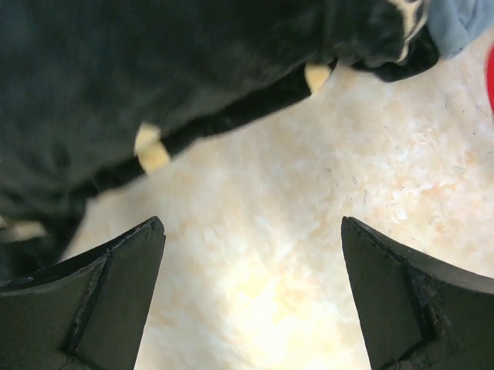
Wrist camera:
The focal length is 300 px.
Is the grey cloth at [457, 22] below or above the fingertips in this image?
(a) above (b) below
(a)
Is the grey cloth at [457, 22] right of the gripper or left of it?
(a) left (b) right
(b)
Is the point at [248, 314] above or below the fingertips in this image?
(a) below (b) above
(a)
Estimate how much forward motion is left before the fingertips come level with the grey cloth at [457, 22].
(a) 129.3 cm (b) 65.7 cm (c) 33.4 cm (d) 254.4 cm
(c)
